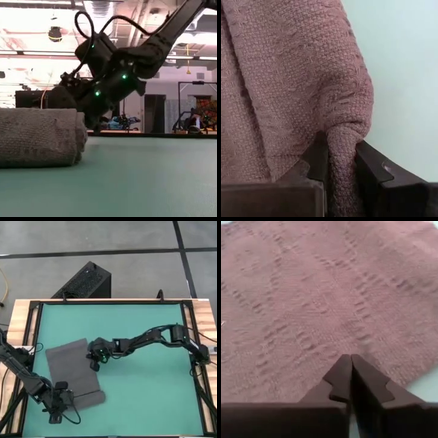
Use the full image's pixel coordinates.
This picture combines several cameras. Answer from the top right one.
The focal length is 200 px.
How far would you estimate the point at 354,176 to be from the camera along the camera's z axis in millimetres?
81

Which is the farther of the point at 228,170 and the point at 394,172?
the point at 228,170

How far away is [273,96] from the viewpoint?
0.363 feet

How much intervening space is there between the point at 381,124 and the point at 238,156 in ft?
0.34

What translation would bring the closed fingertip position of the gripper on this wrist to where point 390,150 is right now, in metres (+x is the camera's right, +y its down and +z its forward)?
(0.042, 0.013, 0.044)

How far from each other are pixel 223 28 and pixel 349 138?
0.10m

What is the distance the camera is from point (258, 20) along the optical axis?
0.11 meters

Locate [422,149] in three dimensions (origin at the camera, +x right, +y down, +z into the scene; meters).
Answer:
(0.076, 0.034, 0.162)

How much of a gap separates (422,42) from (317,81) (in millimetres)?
107

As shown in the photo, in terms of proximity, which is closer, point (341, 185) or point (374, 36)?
point (341, 185)

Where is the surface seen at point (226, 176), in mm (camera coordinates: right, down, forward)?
(-60, 40, 110)

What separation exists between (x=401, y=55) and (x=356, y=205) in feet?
0.39

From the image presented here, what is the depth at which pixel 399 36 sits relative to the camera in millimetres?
155

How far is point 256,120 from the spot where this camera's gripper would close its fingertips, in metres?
0.05

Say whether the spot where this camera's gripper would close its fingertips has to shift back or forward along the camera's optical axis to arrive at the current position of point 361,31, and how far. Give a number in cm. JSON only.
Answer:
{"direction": "forward", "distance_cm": 3.6}

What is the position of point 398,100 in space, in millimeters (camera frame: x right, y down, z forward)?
(54, -6, 156)

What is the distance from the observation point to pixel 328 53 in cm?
9.9

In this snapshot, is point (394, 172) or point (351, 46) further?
point (351, 46)

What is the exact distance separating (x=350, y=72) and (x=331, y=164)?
0.04 m

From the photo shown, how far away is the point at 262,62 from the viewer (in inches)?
4.35

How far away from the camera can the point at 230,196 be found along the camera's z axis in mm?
34

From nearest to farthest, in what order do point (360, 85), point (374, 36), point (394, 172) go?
point (394, 172), point (360, 85), point (374, 36)

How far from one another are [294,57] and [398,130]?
0.10 meters

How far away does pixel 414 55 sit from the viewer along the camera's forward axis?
0.522 feet

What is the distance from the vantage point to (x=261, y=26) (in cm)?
10.8

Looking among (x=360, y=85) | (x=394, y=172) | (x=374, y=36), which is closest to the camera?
(x=394, y=172)

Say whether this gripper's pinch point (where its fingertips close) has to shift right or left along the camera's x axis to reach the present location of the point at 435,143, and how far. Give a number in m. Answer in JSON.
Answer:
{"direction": "right", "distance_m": 0.084}
